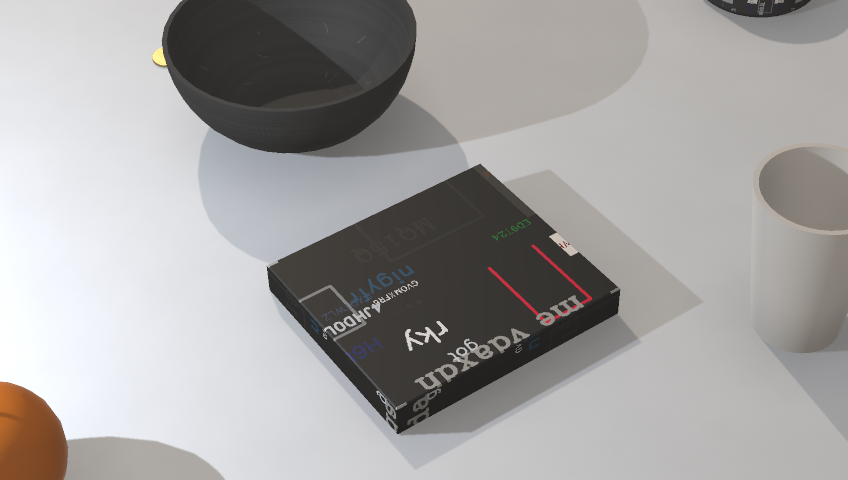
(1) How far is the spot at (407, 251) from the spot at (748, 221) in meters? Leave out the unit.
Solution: 0.203
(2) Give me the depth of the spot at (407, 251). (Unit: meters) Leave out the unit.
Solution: 0.880
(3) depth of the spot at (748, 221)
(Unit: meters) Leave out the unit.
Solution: 0.922
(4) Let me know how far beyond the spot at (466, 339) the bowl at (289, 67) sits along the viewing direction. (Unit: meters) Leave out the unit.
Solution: 0.195
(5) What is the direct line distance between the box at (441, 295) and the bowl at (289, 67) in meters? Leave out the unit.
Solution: 0.242
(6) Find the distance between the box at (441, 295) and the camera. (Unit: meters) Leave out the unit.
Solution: 0.854
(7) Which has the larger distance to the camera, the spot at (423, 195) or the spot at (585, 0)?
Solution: spot at (585, 0)
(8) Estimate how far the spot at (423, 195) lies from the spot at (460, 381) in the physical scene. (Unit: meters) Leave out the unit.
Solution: 0.139
